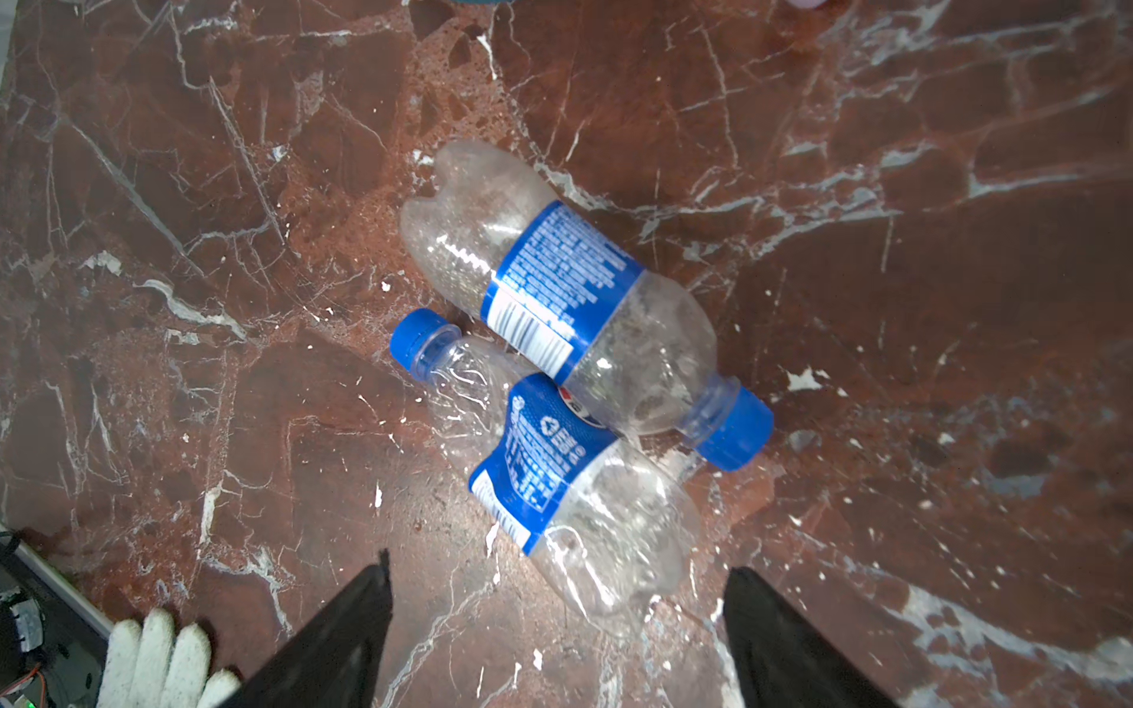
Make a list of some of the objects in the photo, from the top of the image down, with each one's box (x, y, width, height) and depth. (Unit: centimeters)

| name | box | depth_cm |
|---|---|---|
| clear plastic bottle | [401, 141, 371, 330] | 13.4 |
| clear plastic bottle | [390, 310, 309, 326] | 13.8 |

